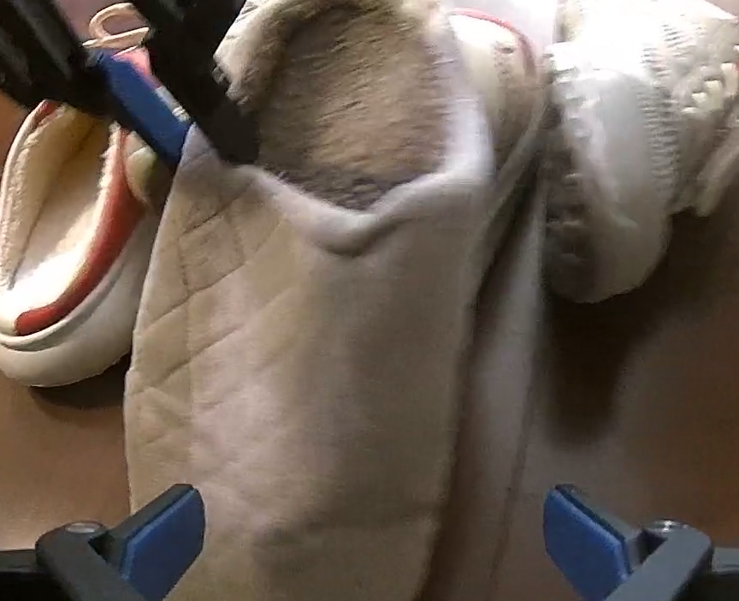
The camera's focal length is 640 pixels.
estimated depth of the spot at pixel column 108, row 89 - 14.4 centimetres
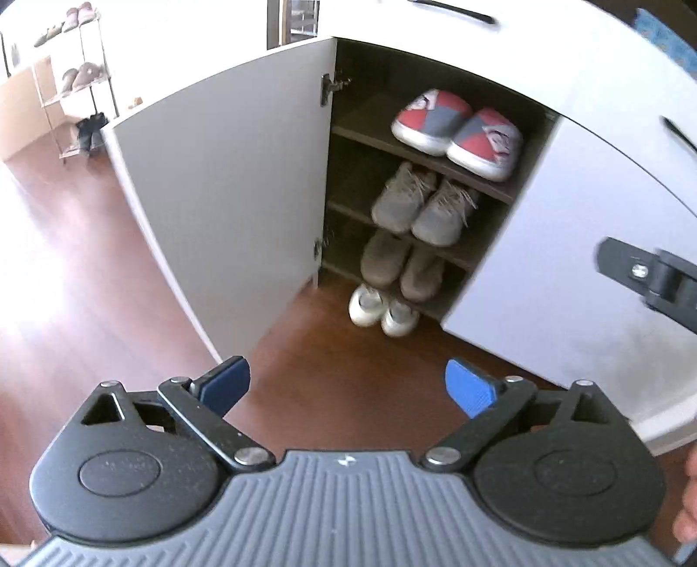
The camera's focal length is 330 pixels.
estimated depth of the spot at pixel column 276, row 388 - 82.8 centimetres
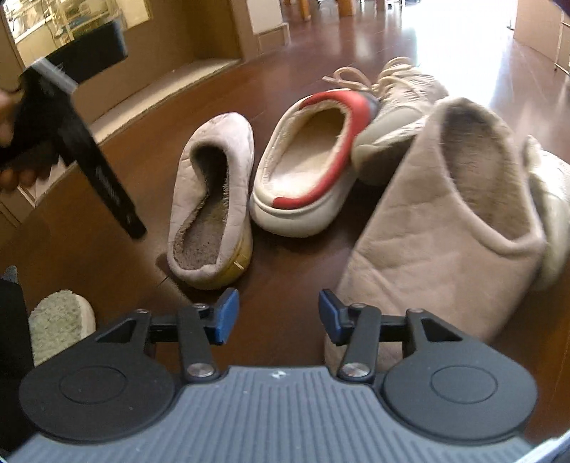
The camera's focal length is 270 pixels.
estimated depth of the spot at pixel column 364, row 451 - 3.5 centimetres
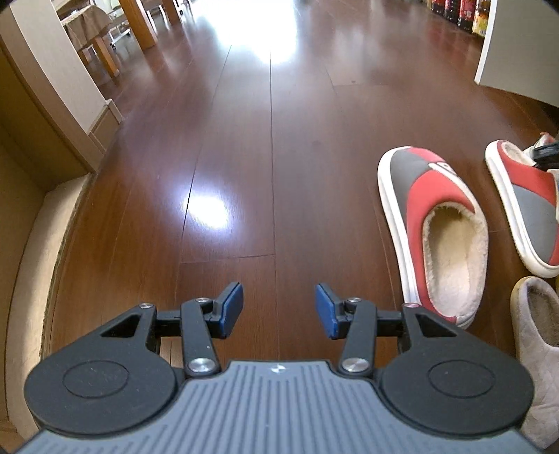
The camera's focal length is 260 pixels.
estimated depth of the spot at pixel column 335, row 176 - 40.1 centimetres
